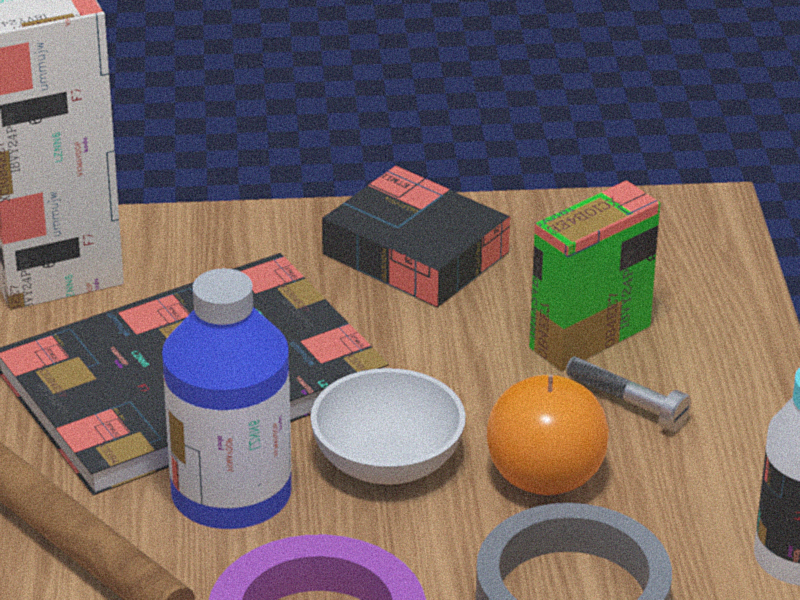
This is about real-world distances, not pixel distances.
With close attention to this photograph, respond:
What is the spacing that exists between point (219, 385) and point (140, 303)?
202 millimetres

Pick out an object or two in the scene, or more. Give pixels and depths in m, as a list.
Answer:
- bowl (388, 424): 1.405 m
- box (593, 274): 1.425 m

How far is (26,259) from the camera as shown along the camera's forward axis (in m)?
1.478

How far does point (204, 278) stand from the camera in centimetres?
129.2

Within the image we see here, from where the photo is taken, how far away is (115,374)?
1421 millimetres

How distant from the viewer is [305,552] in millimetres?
1292

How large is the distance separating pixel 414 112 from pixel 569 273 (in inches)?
72.91

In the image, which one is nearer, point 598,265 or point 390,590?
point 390,590

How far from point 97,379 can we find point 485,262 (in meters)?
0.253

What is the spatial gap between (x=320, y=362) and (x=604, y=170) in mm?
1749

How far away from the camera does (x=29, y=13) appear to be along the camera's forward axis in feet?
4.603

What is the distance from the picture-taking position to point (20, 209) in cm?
145.7

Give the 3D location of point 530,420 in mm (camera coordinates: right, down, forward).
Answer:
(68, 63, 1330)

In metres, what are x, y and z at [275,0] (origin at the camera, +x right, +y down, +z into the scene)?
(-0.170, -0.408, 3.474)

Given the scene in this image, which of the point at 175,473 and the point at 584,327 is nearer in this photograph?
the point at 175,473

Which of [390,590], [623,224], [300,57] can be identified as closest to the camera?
[390,590]

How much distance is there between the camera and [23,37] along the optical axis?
1.394 m

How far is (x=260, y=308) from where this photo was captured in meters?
1.471
